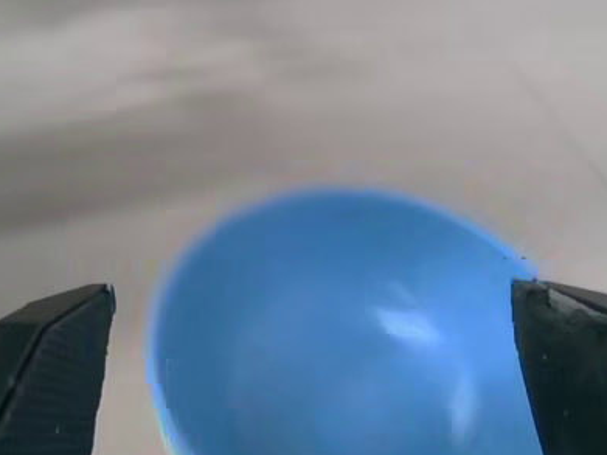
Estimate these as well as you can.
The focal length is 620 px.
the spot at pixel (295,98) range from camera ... 37.2 centimeters
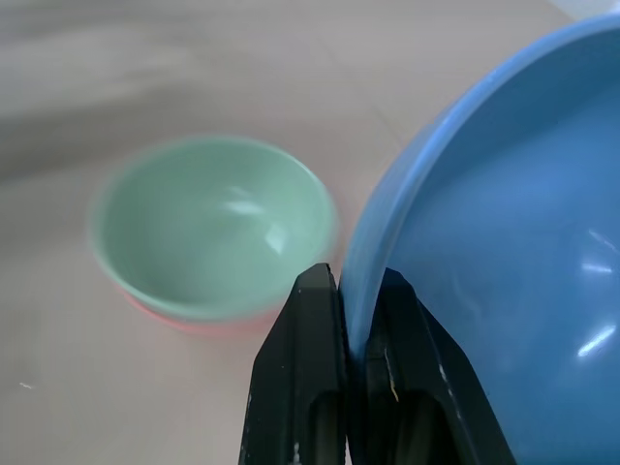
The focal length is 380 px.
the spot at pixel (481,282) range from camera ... 12.3 centimeters
